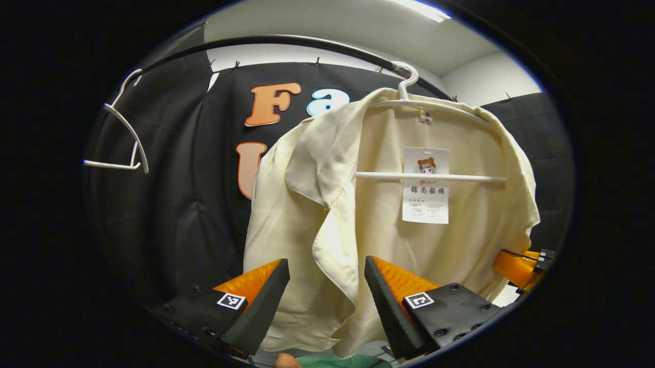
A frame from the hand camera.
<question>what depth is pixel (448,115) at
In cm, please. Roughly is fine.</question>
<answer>around 14 cm</answer>
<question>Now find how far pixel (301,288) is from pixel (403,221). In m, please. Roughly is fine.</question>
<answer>around 0.16 m</answer>
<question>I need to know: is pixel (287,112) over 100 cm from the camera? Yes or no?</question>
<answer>no</answer>
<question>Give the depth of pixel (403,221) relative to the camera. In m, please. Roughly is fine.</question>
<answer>around 0.15 m</answer>
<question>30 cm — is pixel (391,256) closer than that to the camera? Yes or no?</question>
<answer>yes</answer>
